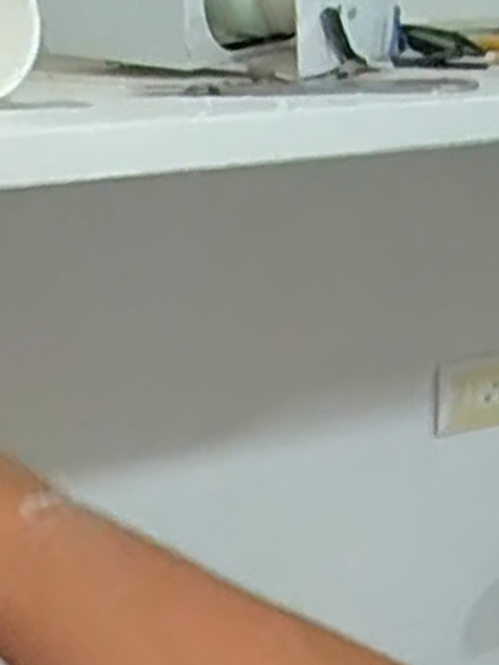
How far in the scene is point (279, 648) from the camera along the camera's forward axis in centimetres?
30.7

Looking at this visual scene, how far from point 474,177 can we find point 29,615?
666 millimetres

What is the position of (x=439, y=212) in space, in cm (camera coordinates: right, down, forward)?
(16.9, -10.6, 86.9)

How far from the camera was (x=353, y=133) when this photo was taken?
42.6 cm

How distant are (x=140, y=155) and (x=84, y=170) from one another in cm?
2.3

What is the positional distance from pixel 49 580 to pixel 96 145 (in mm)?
178

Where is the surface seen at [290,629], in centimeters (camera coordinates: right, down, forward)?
(1.4, 9.6, 31.7)

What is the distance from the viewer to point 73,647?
0.290 m

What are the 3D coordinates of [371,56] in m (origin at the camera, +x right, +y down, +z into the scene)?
(0.068, -0.151, 0.547)

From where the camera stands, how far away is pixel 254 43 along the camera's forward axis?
57.2 cm

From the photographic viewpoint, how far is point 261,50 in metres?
0.571

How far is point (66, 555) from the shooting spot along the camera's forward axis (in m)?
0.297

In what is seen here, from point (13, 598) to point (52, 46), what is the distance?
15.46 inches

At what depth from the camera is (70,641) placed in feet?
0.952

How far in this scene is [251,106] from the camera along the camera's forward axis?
1.403 ft

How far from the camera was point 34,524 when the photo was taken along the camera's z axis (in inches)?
11.66
